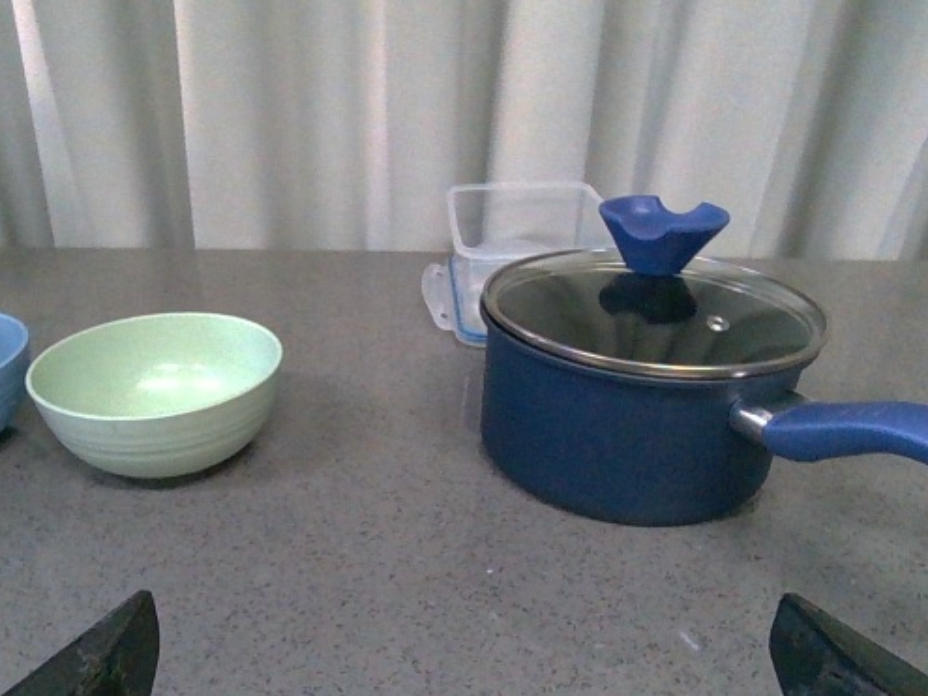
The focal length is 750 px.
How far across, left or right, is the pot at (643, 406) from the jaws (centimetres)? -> Right: 10.3 cm
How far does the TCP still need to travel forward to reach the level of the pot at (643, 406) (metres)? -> 0.217 m
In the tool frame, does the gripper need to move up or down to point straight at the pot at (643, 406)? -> Down
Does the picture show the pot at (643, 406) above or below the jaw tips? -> Above
